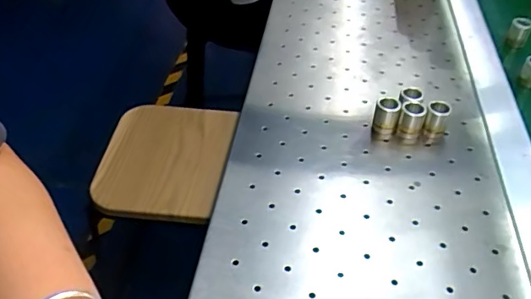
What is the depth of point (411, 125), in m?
0.458
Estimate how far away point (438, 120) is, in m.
0.457
